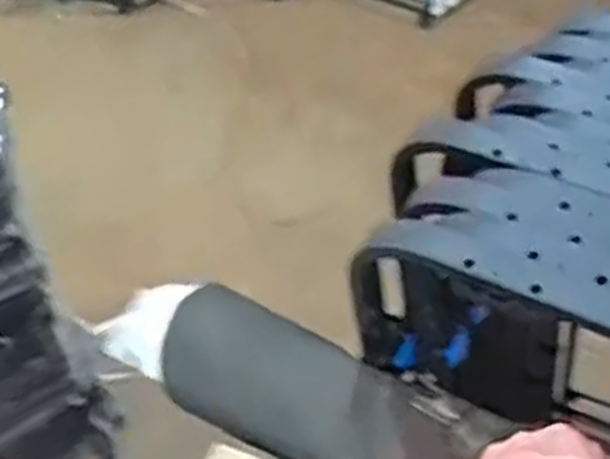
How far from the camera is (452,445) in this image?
72.1 cm

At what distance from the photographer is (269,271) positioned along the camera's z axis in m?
2.605

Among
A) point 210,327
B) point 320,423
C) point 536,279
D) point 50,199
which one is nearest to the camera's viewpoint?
point 536,279

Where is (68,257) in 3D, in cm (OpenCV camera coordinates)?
(-67.0, 8.3, 272.3)

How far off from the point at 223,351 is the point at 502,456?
331mm

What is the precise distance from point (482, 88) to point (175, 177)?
1.884 metres

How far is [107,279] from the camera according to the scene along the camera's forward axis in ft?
8.913

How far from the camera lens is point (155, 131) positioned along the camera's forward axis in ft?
8.796

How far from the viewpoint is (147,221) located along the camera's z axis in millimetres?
2693

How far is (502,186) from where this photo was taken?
26.61 inches

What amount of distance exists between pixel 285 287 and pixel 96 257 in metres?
0.565

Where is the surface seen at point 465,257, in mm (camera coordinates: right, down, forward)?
(110, 19, 619)

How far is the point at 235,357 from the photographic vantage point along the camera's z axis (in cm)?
81.4

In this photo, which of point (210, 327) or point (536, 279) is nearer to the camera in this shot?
point (536, 279)

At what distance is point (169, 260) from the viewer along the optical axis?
8.815 ft

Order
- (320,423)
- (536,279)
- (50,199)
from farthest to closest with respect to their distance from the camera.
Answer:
(50,199)
(320,423)
(536,279)

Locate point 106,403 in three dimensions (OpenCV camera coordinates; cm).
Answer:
(-31.8, 28.3, 152.1)

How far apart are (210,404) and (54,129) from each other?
205.0 cm

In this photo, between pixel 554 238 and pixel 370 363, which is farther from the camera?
pixel 370 363

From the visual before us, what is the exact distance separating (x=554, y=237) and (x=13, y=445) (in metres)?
1.139

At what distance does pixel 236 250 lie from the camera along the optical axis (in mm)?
2632

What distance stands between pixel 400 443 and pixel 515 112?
0.299m
